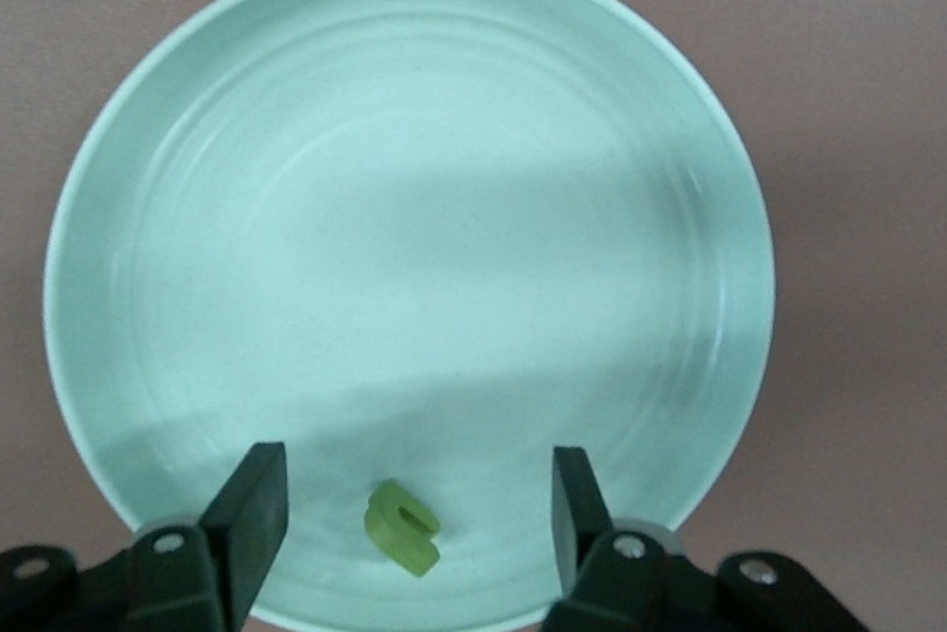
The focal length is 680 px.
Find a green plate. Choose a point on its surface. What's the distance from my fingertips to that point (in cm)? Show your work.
Where the fingertips would meet: at (422, 479), depth ≈ 16.4 cm
Green plate: at (414, 219), depth ≈ 20.2 cm
Ahead = object depth - fingertip depth = 20.2 - 16.4 = 3.8 cm
Right of the fingertips ≈ -0.5 cm
Down from the fingertips ≈ -6.3 cm
Straight-line distance = √(ahead² + right² + down²) = √(3.8² + (-0.5)² + (-6.3)²) = 7.4 cm
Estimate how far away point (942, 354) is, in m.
0.23
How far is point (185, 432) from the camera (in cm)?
20.2
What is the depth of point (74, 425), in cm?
17.9
